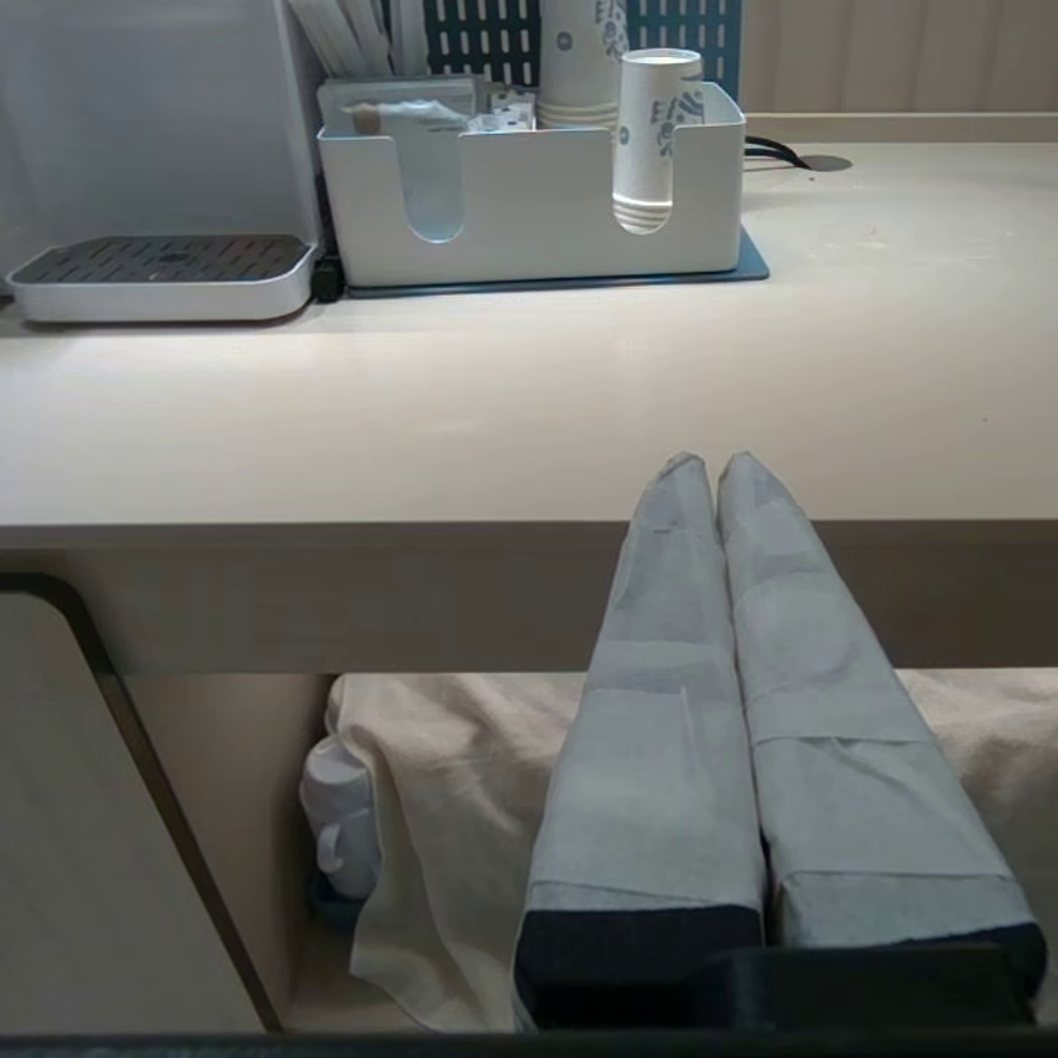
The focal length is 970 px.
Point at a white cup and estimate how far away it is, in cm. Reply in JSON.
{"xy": [581, 93], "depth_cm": 66.4}
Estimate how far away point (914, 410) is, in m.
0.52
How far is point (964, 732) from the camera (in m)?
0.74
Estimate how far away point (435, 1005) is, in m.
0.75
